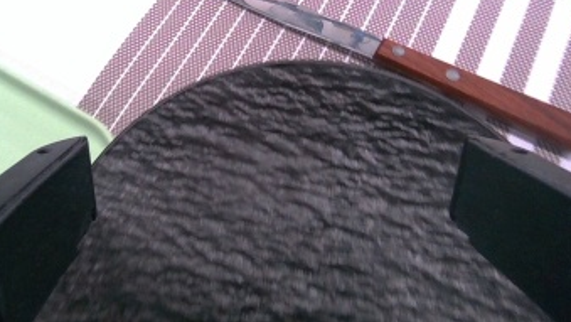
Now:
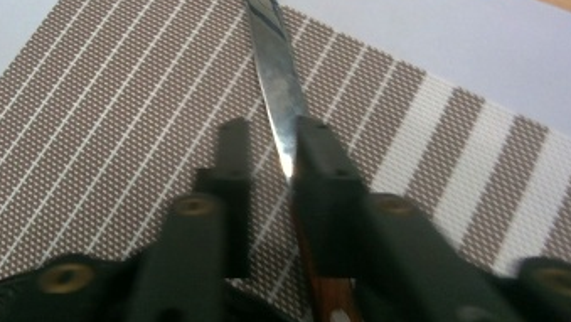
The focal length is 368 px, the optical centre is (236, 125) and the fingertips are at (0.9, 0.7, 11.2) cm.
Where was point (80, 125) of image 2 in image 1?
[226, 20]
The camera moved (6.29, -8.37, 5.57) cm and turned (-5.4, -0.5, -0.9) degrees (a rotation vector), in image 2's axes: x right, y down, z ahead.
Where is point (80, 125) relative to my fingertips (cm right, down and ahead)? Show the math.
Match in image 1: (226, 20)
Lens distortion: small
Corrected for the turn = (226, 20) rotated by (5.4, 0.5, 0.9) degrees = (231, -19)
Disparity in x = 231 - 80 = 151 px
Pixels from centre = 231 - 236 = -5 px
Depth = (focal length × move right - pixels from centre × move ahead) / disparity = (368 × 6.29 - (-5) × 5.57) / 151 = (2314.72 - (-27.85)) / 151 = 2342.57 / 151 = 15.5 cm
Right of the camera = (x - centre x) × depth / focal length = (80 - 236) × 15.5 / 368 = -6.6 cm
Down from the camera = (y - centre y) × depth / focal length = (125 - 125) × 15.5 / 368 = 0.0 cm
From the fingertips = (right, down, depth) - fingertips = (-6.6, 0.0, 15.5) - (0.9, 0.7, 11.2) = (-7.5, -0.7, 4.3) cm
If I closed now, would that point be between the fingertips? no
